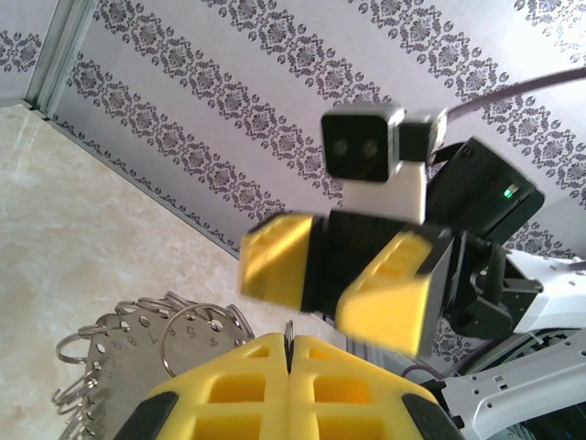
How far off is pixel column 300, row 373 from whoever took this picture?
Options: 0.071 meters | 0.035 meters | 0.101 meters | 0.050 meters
0.071 meters

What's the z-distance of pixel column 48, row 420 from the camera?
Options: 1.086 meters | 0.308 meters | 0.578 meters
0.308 meters

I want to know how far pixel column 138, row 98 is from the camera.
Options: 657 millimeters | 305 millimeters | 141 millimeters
657 millimeters

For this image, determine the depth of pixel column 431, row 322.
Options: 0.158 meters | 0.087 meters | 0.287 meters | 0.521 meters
0.158 meters

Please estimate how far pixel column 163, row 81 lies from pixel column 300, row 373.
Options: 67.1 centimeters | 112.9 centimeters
67.1 centimeters

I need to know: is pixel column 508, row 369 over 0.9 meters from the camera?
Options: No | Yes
No

